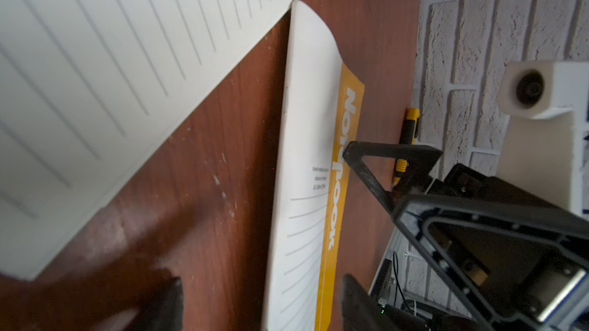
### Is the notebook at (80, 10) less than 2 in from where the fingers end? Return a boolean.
False

